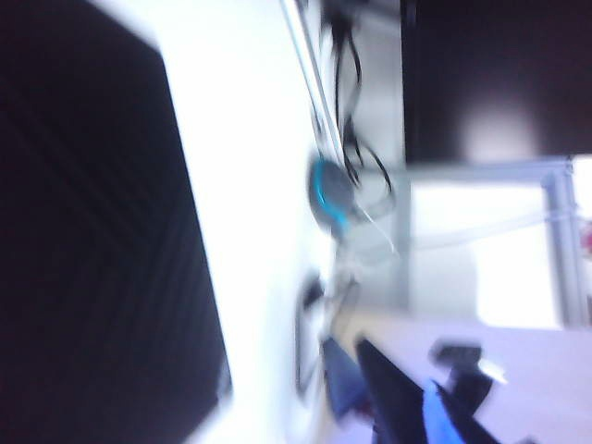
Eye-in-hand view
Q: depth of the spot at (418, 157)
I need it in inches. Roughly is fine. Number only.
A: 23
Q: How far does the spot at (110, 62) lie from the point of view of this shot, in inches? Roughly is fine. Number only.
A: 5
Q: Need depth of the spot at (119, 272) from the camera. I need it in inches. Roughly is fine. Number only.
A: 5
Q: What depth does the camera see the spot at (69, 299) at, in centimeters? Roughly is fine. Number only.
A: 10
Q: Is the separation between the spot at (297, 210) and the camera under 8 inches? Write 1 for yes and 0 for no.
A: 0
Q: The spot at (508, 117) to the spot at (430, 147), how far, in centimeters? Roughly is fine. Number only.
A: 10
